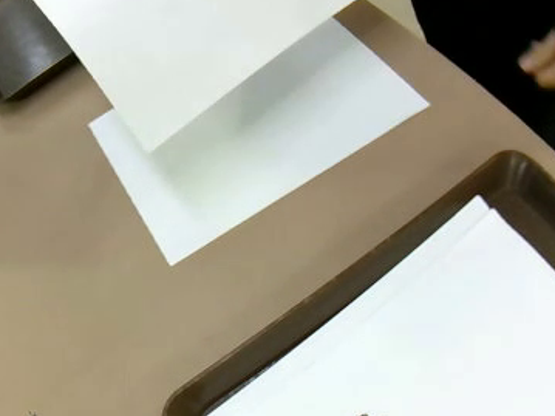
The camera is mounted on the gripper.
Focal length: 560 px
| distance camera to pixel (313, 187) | 49.9 centimetres. |
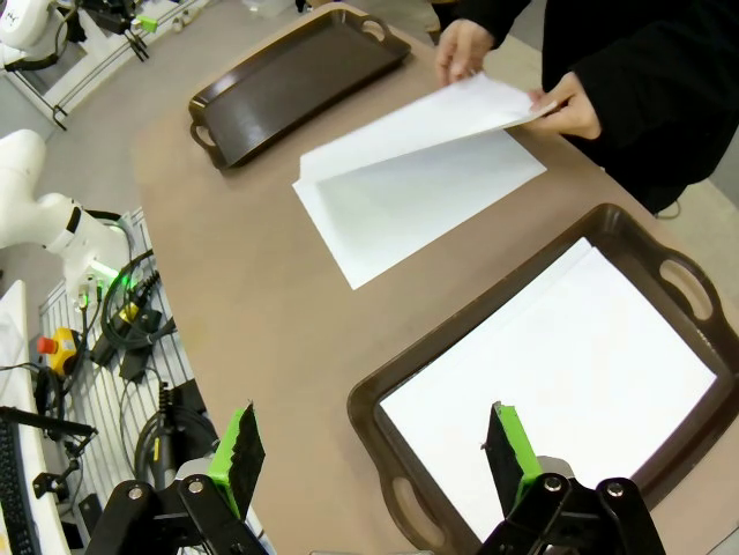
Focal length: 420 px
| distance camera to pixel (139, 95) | 256.4 centimetres. |
